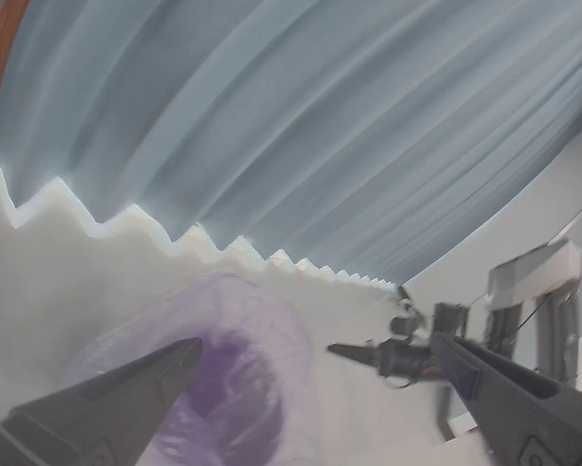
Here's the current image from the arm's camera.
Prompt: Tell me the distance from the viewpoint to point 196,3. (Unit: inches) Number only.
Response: 11.9

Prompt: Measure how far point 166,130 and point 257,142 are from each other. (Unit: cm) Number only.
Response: 19.0

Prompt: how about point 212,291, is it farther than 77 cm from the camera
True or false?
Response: false

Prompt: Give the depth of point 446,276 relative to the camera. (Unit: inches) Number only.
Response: 89.1

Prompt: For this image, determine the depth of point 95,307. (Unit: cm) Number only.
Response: 42.1

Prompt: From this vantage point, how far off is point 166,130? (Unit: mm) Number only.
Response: 434

